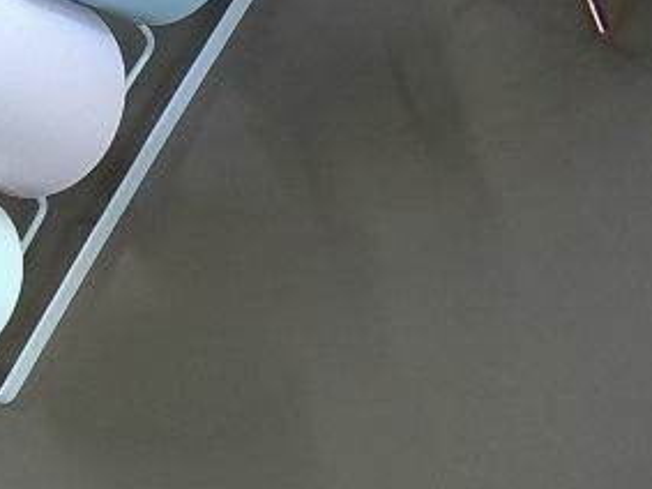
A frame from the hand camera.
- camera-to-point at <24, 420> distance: 17.9 inches
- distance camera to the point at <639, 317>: 17.1 inches
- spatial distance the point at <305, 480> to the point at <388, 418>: 1.7 inches
